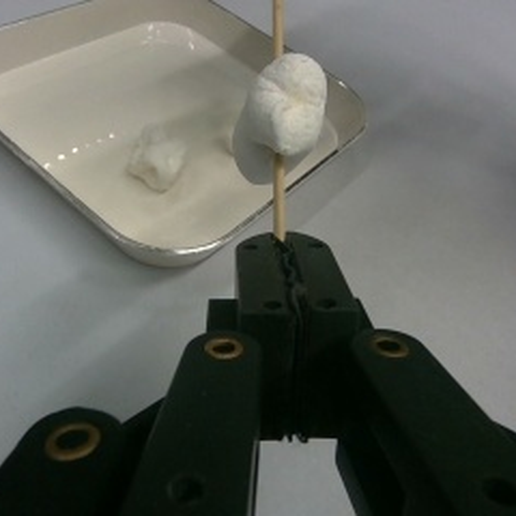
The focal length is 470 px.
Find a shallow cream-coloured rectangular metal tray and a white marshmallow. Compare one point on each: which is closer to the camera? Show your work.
Shallow cream-coloured rectangular metal tray: at (106, 67), depth ≈ 23.8 cm
White marshmallow: at (155, 158), depth ≈ 18.5 cm
Comparison: 18.5 < 23.8
Closer: white marshmallow
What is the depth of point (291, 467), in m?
0.14
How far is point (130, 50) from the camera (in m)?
0.25
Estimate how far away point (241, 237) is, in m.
0.19
